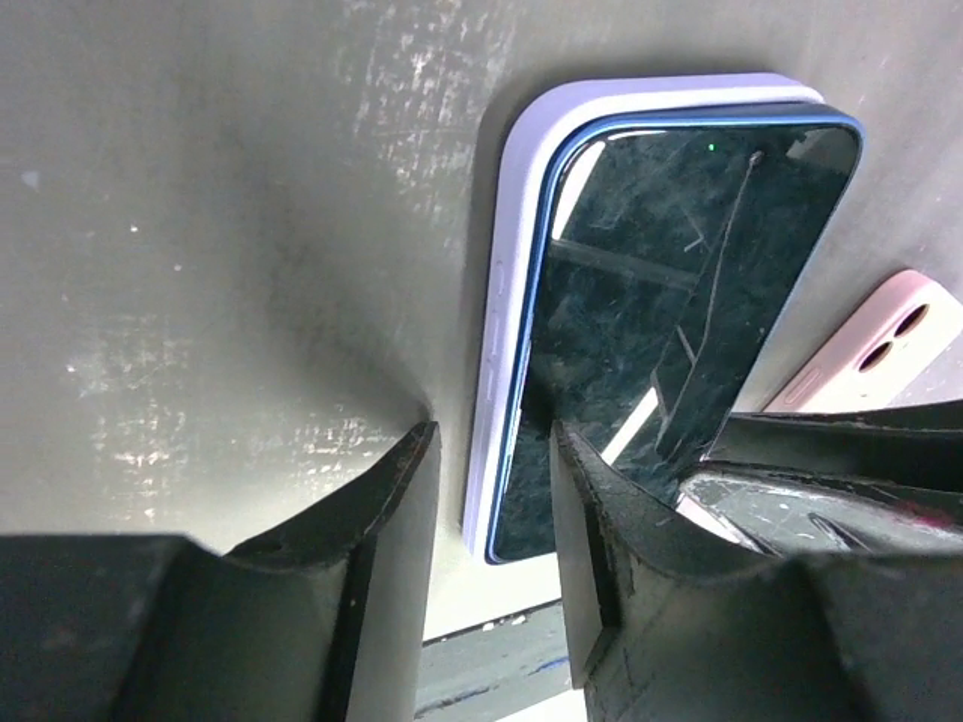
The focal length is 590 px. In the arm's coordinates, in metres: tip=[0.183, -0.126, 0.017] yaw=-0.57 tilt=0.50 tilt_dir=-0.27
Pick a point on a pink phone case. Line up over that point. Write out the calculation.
Pink phone case: at (911, 316)
Spot straight below the gripper: (493, 437)
Error right in the picture ~ 0.177 m
Error up in the picture ~ -0.024 m, ignoring height (the point only appears above the landing spot because of the viewpoint)
Picture right, in the arm's axes = (cos(yaw), sin(yaw)) = (cos(-0.57), sin(-0.57)) = (0.842, -0.540)
Picture up, in the arm's axes = (-sin(yaw), cos(yaw)) = (0.540, 0.842)
Move = error right * picture right + error up * picture up = 0.177 * (0.842, -0.540) + (-0.024) * (0.540, 0.842) = (0.136, -0.116) m
Target = tip + move = (0.183, -0.126) + (0.136, -0.116) = (0.319, -0.242) m
Length of the move = sqrt(0.136**2 + (-0.116)**2) = 0.179 m
Already lined up (within 0.02 m)? 0.179 >= 0.02, so no
